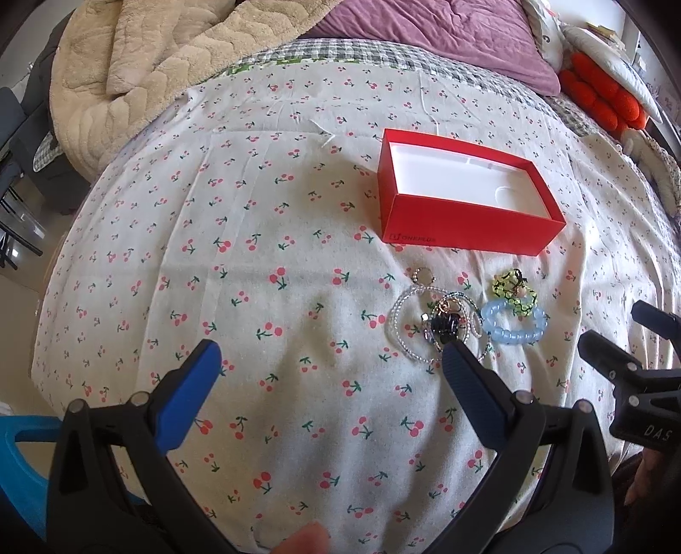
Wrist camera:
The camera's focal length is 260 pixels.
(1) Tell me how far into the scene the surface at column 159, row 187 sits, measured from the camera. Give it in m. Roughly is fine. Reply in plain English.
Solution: It's about 0.26 m away.
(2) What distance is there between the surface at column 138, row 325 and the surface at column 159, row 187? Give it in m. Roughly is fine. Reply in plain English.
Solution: Estimated: 0.17 m.
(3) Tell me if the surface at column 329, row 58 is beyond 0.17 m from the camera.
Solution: yes
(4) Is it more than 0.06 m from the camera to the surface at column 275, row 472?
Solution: yes
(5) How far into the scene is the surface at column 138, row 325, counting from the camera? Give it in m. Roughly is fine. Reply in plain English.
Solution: Approximately 0.19 m.
